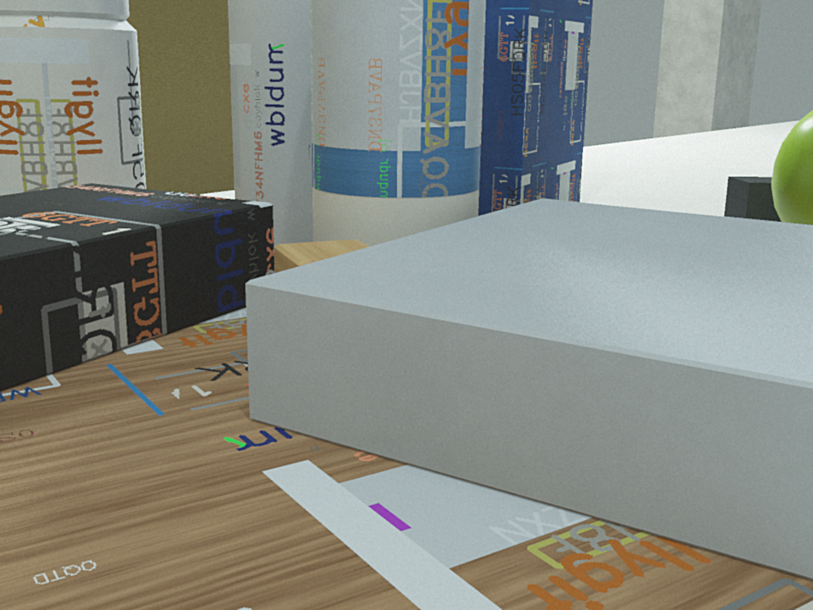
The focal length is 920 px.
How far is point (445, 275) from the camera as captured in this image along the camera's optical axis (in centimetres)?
21.7

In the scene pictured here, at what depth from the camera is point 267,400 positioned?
0.704 feet

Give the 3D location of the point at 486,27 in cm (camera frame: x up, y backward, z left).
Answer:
(13.5, -44.5, -3.9)

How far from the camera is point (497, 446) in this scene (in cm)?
18.3

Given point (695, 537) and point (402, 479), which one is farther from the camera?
point (402, 479)

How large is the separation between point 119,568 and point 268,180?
0.773ft

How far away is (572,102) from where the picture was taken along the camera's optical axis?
1.674 ft

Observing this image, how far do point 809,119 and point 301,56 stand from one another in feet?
0.729

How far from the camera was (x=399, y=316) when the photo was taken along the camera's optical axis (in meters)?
0.189

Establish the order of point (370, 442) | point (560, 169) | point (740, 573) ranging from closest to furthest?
point (740, 573)
point (370, 442)
point (560, 169)

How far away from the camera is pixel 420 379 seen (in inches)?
7.45

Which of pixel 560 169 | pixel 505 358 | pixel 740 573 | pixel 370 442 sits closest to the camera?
pixel 740 573

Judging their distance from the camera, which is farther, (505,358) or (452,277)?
(452,277)

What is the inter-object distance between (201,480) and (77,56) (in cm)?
29.1

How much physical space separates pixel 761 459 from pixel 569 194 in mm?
386

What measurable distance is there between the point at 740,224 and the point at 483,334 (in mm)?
149

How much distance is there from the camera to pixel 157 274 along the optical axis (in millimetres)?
278

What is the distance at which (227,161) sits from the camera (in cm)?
508.7

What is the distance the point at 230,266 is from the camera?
30.7 cm

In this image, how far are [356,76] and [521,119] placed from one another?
0.560ft

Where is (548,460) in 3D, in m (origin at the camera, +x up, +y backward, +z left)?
(-0.030, -0.177, -0.027)

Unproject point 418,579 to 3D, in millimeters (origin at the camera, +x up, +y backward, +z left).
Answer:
(-46, -154, -2)

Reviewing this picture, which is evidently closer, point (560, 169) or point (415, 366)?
point (415, 366)
